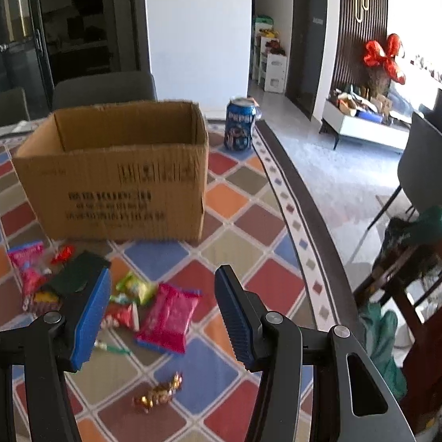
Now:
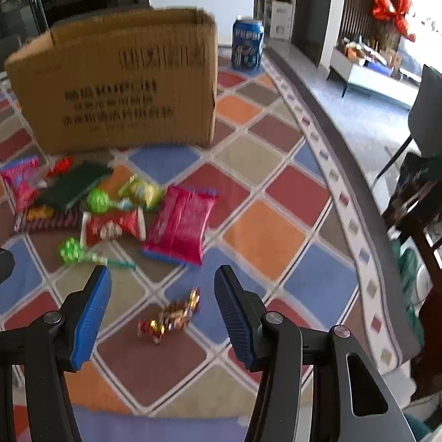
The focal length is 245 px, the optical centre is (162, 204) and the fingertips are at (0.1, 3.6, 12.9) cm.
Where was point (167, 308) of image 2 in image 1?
[155, 387]
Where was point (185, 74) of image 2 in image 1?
[177, 187]
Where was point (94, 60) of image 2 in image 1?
[95, 171]
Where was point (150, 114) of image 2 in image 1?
[144, 217]
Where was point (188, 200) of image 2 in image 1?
[175, 299]
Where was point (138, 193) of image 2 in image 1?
[133, 289]
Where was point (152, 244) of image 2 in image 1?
[144, 334]
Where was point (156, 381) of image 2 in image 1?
[146, 441]
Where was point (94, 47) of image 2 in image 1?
[96, 159]
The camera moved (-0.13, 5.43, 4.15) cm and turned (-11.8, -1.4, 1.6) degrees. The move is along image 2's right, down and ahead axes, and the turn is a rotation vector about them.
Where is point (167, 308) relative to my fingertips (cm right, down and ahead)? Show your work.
Same point in image 1: (155, 387)
Lens distortion: too large to triangulate
Estimated depth ≈ 17.7 cm
Right of the camera ≈ 0.4 cm
Down from the camera ≈ 8.0 cm
Offset = (right, down, depth) - fingertips = (0.4, 8.0, 17.7) - (0.1, 3.6, 12.9) = (0.3, 4.4, 4.8) cm
Between the fingers? no
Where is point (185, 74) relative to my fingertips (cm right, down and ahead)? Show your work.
Same point in image 1: (177, 187)
Lens distortion: too large to triangulate
Estimated depth ≈ 21.3 cm
Right of the camera ≈ 2.2 cm
Down from the camera ≈ -12.7 cm
Offset = (right, down, depth) - fingertips = (2.2, -12.7, 21.3) - (0.1, 3.6, 12.9) = (2.1, -16.3, 8.4) cm
Between the fingers? no
